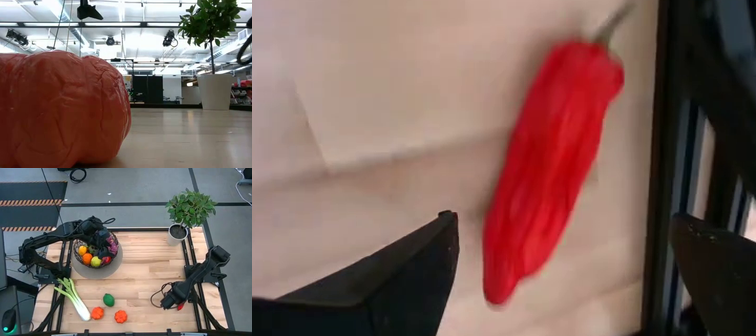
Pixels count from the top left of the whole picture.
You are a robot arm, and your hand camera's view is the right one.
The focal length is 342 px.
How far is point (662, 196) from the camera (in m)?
0.21
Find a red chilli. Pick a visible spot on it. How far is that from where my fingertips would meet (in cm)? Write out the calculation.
Where the fingertips would meet: pixel (570, 225), depth ≈ 10.9 cm
Red chilli: pixel (551, 165), depth ≈ 14.4 cm
Ahead = object depth - fingertip depth = 14.4 - 10.9 = 3.5 cm
Right of the fingertips ≈ -0.5 cm
Down from the fingertips ≈ -1.9 cm
Total distance = sqrt(ahead^2 + right^2 + down^2) = sqrt(3.5^2 + (-0.5)^2 + (-1.9)^2) = 4.0 cm
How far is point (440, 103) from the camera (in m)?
0.14
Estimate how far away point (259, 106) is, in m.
0.12
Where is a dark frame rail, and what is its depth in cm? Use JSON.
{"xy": [687, 149], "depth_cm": 19.2}
